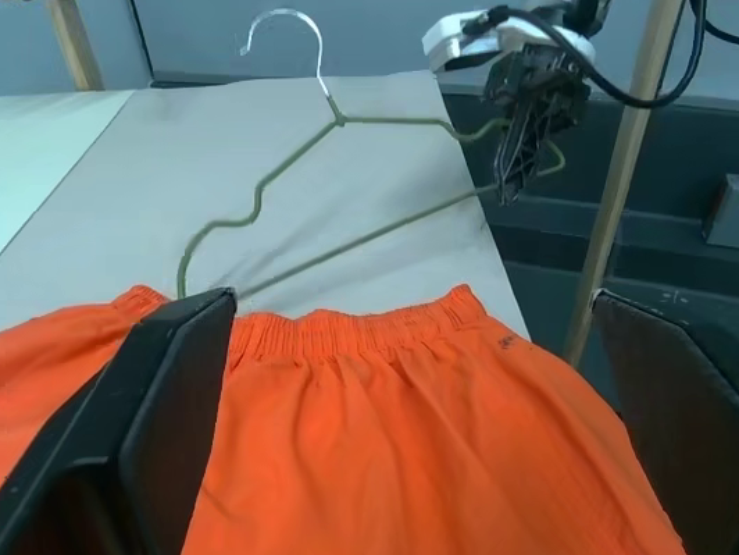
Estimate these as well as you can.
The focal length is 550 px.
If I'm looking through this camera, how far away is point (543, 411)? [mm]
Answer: about 259 mm
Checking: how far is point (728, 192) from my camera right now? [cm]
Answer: about 117.3 cm
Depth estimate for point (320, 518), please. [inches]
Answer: about 8.9 in
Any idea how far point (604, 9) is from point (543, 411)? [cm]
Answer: about 29.8 cm
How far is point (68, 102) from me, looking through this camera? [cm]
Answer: about 68.2 cm
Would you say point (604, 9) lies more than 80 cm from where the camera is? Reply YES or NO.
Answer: NO
